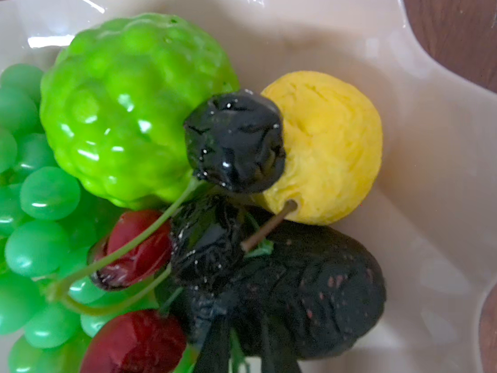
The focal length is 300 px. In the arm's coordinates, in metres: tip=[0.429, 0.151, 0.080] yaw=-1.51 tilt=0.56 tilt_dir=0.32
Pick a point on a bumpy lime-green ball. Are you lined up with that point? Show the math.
Bumpy lime-green ball: at (130, 106)
Where the gripper would land: (244, 325)
Offset right in the image ≈ -0.032 m
Offset up in the image ≈ 0.066 m
Image right, in the arm's axes = (cos(yaw), sin(yaw)) = (cos(-1.51), sin(-1.51)) = (0.061, -0.998)
Image up, in the arm's axes = (-sin(yaw), cos(yaw)) = (0.998, 0.061)
Move = offset right · image right + offset up · image up = -0.032 · (0.061, -0.998) + 0.066 · (0.998, 0.061) = (0.064, 0.036) m
Target = tip + move = (0.429, 0.151) + (0.064, 0.036) = (0.493, 0.187) m
Distance to move = √(0.064² + 0.036²) = 0.073 m
Lined up (within 0.02 m)? 0.073 ≥ 0.02, so no
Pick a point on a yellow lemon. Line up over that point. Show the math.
Yellow lemon: at (329, 143)
Where the gripper would land: (244, 325)
Offset right in the image ≈ 0.027 m
Offset up in the image ≈ 0.054 m
Image right, in the arm's axes = (cos(yaw), sin(yaw)) = (cos(-1.51), sin(-1.51)) = (0.061, -0.998)
Image up, in the arm's axes = (-sin(yaw), cos(yaw)) = (0.998, 0.061)
Move = offset right · image right + offset up · image up = 0.027 · (0.061, -0.998) + 0.054 · (0.998, 0.061) = (0.056, -0.024) m
Target = tip + move = (0.429, 0.151) + (0.056, -0.024) = (0.485, 0.127) m
Distance to move = √(0.056² + (-0.024)²) = 0.061 m
Already lined up (within 0.02 m)? 0.061 ≥ 0.02, so no
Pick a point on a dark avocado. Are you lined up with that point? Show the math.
Dark avocado: at (320, 288)
Where the gripper would land: (244, 325)
Offset right in the image ≈ 0.025 m
Offset up in the image ≈ 0.012 m
Image right, in the arm's axes = (cos(yaw), sin(yaw)) = (cos(-1.51), sin(-1.51)) = (0.061, -0.998)
Image up, in the arm's axes = (-sin(yaw), cos(yaw)) = (0.998, 0.061)
Move = offset right · image right + offset up · image up = 0.025 · (0.061, -0.998) + 0.012 · (0.998, 0.061) = (0.014, -0.024) m
Target = tip + move = (0.429, 0.151) + (0.014, -0.024) = (0.443, 0.127) m
Distance to move = √(0.014² + (-0.024)²) = 0.028 m
Lined up (within 0.02 m)? 0.028 ≥ 0.02, so no
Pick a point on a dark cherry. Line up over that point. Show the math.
Dark cherry: at (234, 141)
Where the gripper would land: (244, 325)
Offset right in the image ≈ 0.002 m
Offset up in the image ≈ 0.054 m
Image right, in the arm's axes = (cos(yaw), sin(yaw)) = (cos(-1.51), sin(-1.51)) = (0.061, -0.998)
Image up, in the arm's axes = (-sin(yaw), cos(yaw)) = (0.998, 0.061)
Move = offset right · image right + offset up · image up = 0.002 · (0.061, -0.998) + 0.054 · (0.998, 0.061) = (0.054, 0.001) m
Target = tip + move = (0.429, 0.151) + (0.054, 0.001) = (0.483, 0.152) m
Distance to move = √(0.054² + 0.001²) = 0.054 m
Already lined up (within 0.02 m)? 0.054 ≥ 0.02, so no
